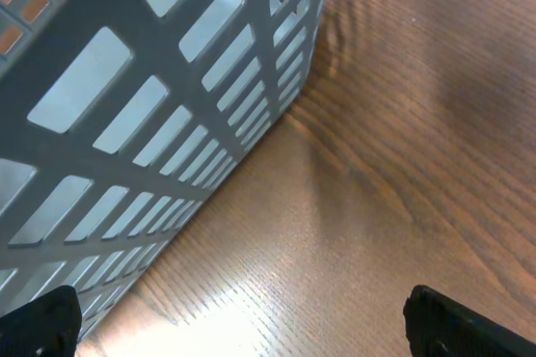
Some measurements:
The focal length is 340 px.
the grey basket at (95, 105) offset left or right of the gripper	1.3 inches left
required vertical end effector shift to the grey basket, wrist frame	2.2 inches up
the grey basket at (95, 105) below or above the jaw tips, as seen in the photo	above
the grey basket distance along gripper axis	0.4 inches
